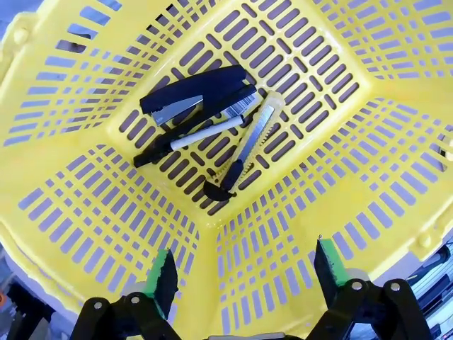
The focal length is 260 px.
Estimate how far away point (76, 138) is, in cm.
22.7
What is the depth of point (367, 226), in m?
0.163
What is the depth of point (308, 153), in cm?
28.5
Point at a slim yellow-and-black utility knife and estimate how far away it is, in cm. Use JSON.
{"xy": [247, 150], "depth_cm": 28.2}
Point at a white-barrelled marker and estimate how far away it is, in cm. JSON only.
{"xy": [206, 132], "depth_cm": 27.2}
